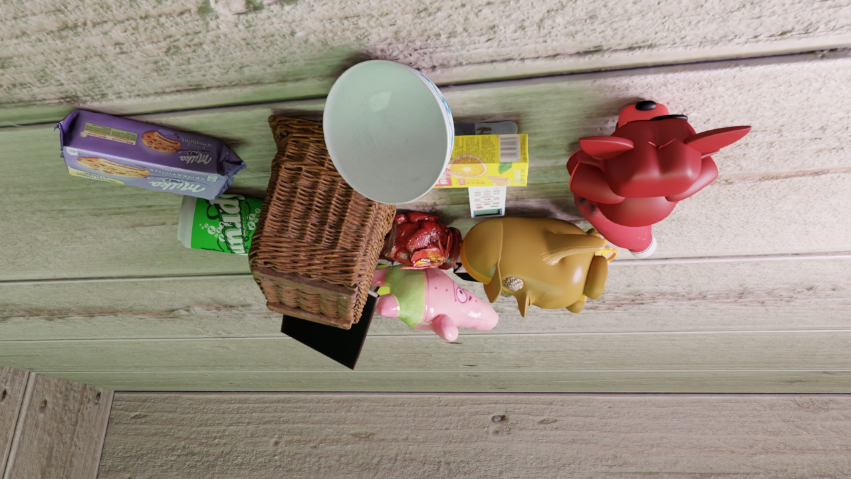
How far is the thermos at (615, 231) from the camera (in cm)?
86.8
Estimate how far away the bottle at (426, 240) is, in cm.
94.3
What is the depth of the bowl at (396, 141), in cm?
63.5
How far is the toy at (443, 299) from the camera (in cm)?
100.3
